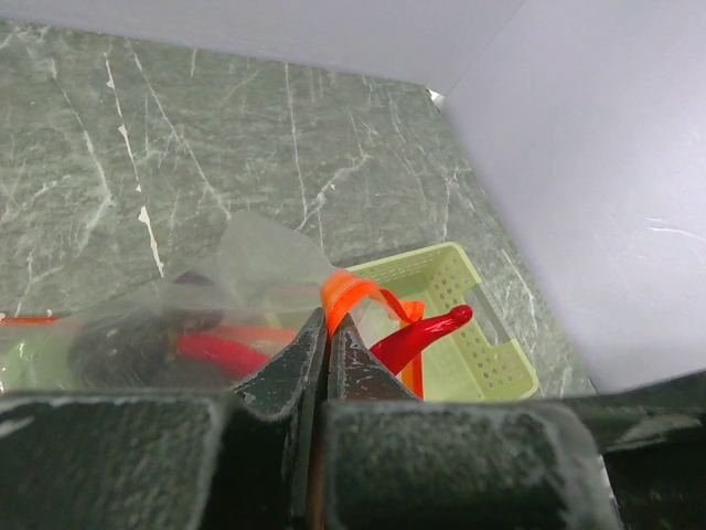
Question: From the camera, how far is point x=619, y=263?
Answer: Around 68.8cm

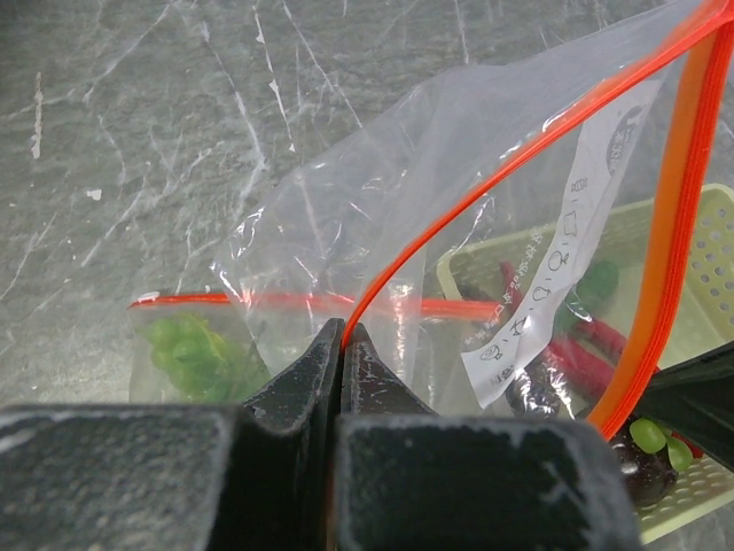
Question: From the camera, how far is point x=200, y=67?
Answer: Around 46.6cm

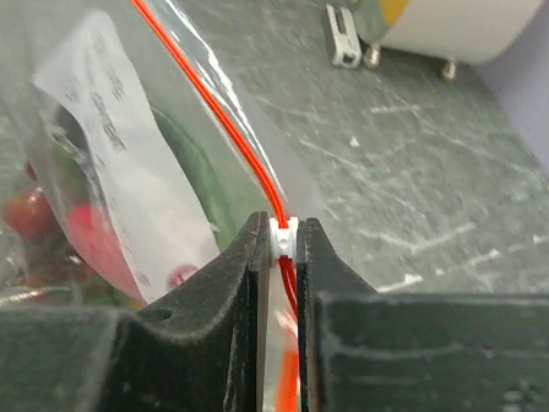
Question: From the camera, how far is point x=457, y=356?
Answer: Around 3.2cm

